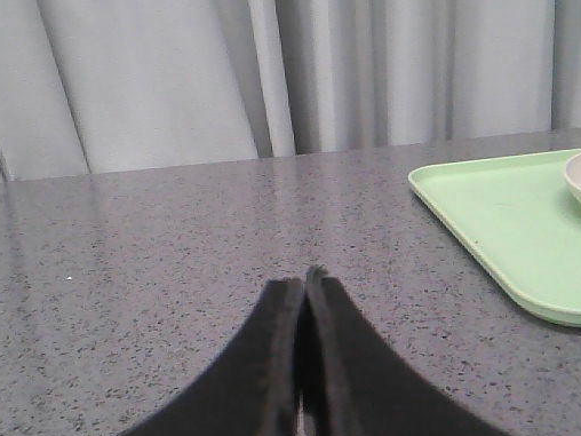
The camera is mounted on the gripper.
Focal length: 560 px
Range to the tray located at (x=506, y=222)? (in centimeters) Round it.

41 centimeters

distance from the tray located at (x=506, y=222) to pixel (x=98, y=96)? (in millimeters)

451 millimeters

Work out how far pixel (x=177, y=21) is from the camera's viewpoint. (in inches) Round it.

23 inches

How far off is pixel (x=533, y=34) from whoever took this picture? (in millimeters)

614 millimeters

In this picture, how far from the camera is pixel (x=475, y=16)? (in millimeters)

609 millimeters

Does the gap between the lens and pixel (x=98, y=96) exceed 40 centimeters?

Yep

